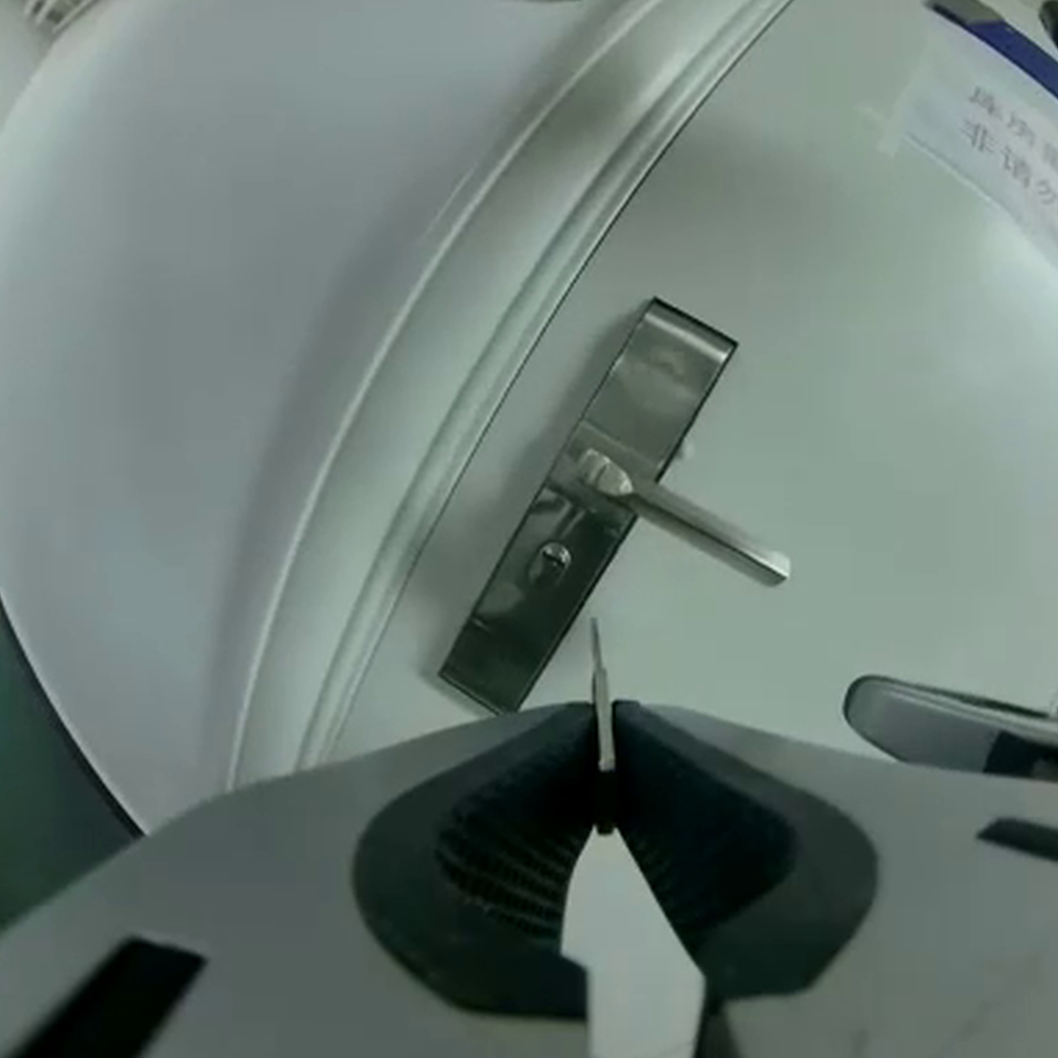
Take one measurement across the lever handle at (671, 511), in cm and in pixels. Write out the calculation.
Real span ≈ 13.3 cm
Edge pixels: (579, 461), (789, 575)
Span in the image = √((789 - 579)² + (575 - 461)²) = 239 px
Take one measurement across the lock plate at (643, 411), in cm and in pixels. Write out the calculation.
Real span ≈ 6.6 cm
Edge pixels: (543, 484), (627, 533)
Span in the image = √((627 - 543)² + (533 - 484)²) = 97 px
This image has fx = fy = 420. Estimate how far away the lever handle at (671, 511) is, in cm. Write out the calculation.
Depth = focal length · real span / span in the image = 420 · 13.3 / 239 = 23.4 cm
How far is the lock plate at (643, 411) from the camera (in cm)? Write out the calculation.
Depth = focal length · real span / span in the image = 420 · 6.6 / 97 = 28.6 cm
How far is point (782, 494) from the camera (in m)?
0.28
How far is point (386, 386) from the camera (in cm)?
28.2
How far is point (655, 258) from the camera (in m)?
0.28
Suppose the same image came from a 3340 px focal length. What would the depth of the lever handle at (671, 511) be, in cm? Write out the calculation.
Depth = focal length · real span / span in the image = 3340 · 13.3 / 239 = 185.9 cm
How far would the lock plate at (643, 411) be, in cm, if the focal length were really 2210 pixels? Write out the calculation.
Depth = focal length · real span / span in the image = 2210 · 6.6 / 97 = 150.4 cm
